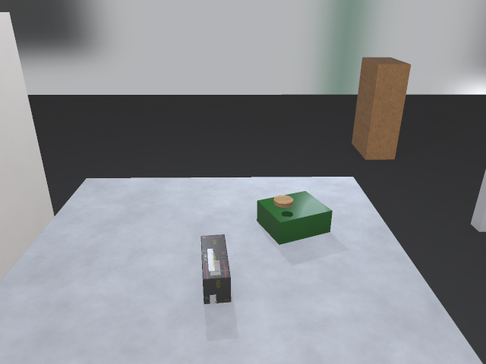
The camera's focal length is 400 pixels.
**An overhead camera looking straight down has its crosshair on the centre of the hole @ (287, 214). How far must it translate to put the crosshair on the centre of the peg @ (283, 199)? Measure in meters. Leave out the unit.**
0.038

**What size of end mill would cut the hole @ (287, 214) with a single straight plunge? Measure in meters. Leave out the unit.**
0.019

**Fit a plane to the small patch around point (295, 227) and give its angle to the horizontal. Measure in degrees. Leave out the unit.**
90

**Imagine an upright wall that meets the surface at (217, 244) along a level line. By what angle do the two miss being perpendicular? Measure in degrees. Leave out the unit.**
0

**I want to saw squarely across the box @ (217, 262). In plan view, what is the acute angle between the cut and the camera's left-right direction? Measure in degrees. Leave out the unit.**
7

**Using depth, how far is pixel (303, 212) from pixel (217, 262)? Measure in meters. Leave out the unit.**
0.186

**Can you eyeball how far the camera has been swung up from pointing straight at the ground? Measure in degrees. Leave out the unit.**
66

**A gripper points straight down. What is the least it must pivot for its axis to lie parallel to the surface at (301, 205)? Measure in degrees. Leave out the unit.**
90

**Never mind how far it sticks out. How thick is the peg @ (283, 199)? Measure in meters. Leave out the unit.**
0.032

